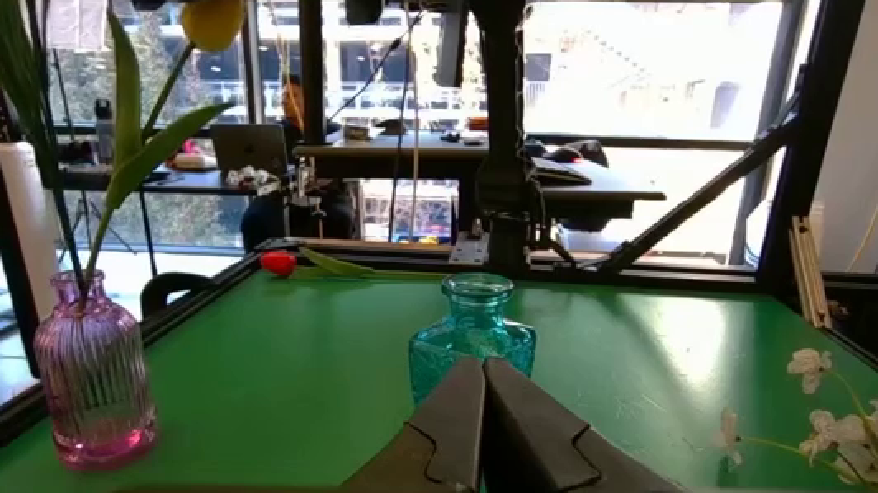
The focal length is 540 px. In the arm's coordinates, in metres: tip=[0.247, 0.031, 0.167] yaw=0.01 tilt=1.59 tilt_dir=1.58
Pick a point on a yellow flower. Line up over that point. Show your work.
Yellow flower: at (217, 17)
Spot straight below the gripper: below the picture
Error right in the picture ≈ -0.160 m
Error up in the picture ≈ 0.299 m
Picture right, in the arm's axes = (cos(yaw), sin(yaw)) = (cos(0.01), sin(0.01)) = (1.000, 0.010)
Picture up, in the arm's axes = (-sin(yaw), cos(yaw)) = (-0.010, 1.000)
Move = error right × picture right + error up × picture up = -0.160 × (1.000, 0.010) + 0.299 × (-0.010, 1.000) = (-0.163, 0.297) m
Goal = tip + move = (0.247, 0.031) + (-0.163, 0.297) = (0.084, 0.328) m
Length of the move = √((-0.163)² + 0.297²) = 0.339 m
Lined up before moving (within 0.02 m)? 0.339 ≥ 0.02, so no
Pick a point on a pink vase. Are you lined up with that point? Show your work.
Pink vase: at (93, 368)
Spot straight below the gripper: below the picture
Error right in the picture ≈ -0.229 m
Error up in the picture ≈ 0.210 m
Picture right, in the arm's axes = (cos(yaw), sin(yaw)) = (cos(0.01), sin(0.01)) = (1.000, 0.010)
Picture up, in the arm's axes = (-sin(yaw), cos(yaw)) = (-0.010, 1.000)
Move = error right × picture right + error up × picture up = -0.229 × (1.000, 0.010) + 0.210 × (-0.010, 1.000) = (-0.231, 0.208) m
Goal = tip + move = (0.247, 0.031) + (-0.231, 0.208) = (0.016, 0.239) m
Length of the move = √((-0.231)² + 0.208²) = 0.311 m
Lined up (within 0.02 m)? 0.311 ≥ 0.02, so no
